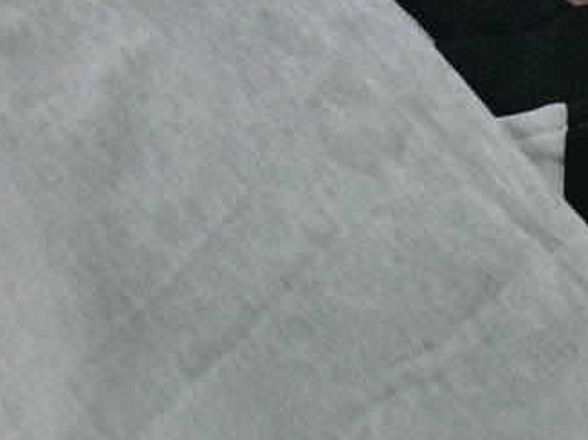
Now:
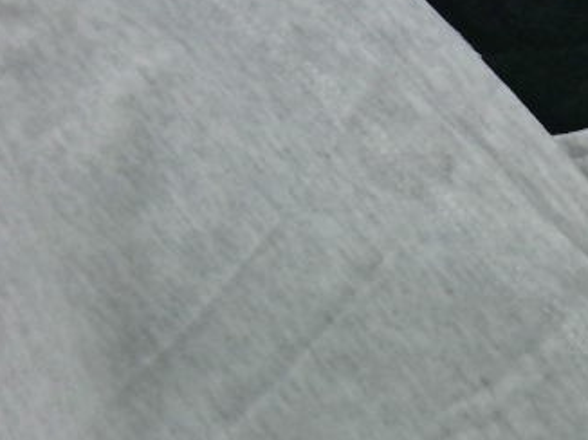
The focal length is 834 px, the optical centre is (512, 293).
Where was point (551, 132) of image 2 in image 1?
[495, 114]
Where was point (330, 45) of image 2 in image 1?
[295, 29]
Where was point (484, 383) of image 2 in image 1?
[426, 346]
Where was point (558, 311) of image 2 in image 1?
[496, 280]
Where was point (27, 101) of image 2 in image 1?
[17, 78]
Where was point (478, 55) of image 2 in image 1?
[431, 40]
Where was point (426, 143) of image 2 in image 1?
[380, 122]
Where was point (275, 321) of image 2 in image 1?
[238, 286]
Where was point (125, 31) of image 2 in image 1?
[107, 13]
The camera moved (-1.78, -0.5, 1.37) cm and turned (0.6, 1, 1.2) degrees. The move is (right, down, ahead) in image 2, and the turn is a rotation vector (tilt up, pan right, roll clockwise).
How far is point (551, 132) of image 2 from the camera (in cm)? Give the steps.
Same point in image 1: (495, 114)
Lens distortion: small
With the camera's turn undone = (495, 114) rotated by (-0.6, -1, -1.2) degrees = (477, 124)
Shift in x = 477 - 551 = -74 px
Pixels from centre = 477 - 512 = -35 px
Depth = (focal length * move right - pixels from centre * move ahead) / shift = (834 * (-1.78) - (-35) * 1.37) / (-74) = (-1484.52 - (-47.95)) / (-74) = -1436.57 / (-74) = 19.4 cm
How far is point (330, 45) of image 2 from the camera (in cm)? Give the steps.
Same point in image 1: (295, 29)
Lens distortion: small
With the camera's turn undone = (295, 29) rotated by (-0.6, -1, -1.2) degrees = (275, 42)
Shift in x = 275 - 330 = -55 px
Pixels from centre = 275 - 512 = -237 px
Depth = (focal length * move right - pixels from centre * move ahead) / shift = (834 * (-1.78) - (-237) * 1.37) / (-55) = (-1484.52 - (-324.69)) / (-55) = -1159.83 / (-55) = 21.1 cm
